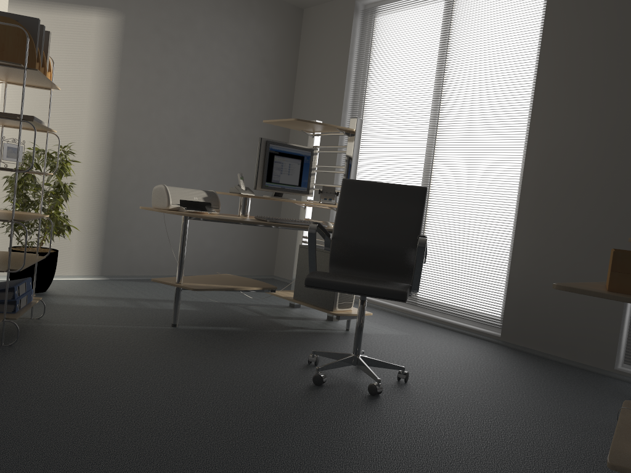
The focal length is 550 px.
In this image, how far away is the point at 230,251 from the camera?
5740mm

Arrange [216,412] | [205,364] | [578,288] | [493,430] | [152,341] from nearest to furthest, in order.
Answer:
[578,288], [216,412], [493,430], [205,364], [152,341]

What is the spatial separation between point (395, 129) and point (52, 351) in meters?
3.60

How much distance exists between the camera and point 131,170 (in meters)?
4.94

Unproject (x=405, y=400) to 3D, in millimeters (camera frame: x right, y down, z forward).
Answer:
(427, 782, 2602)

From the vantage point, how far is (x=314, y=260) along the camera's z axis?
9.09ft

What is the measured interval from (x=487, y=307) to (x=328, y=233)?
203cm

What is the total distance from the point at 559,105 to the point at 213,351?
114 inches

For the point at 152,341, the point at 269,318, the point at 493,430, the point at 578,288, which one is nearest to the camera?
the point at 578,288

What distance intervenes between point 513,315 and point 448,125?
5.69 ft

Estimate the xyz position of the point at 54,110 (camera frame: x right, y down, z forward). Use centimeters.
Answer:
(-212, -103, 445)

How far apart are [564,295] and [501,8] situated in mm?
2293

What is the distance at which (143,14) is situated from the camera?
15.9 feet

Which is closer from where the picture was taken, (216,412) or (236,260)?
(216,412)

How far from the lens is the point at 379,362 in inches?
113

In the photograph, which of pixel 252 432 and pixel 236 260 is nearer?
pixel 252 432

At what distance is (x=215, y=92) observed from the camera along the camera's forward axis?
541 cm

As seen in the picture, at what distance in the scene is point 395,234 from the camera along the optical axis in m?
2.98

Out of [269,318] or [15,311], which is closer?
[15,311]

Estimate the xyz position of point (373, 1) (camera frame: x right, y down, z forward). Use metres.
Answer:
(0.57, -2.32, 5.38)

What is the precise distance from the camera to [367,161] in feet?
17.8

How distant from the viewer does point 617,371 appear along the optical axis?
3490 mm

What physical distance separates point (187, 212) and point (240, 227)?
91.7 inches
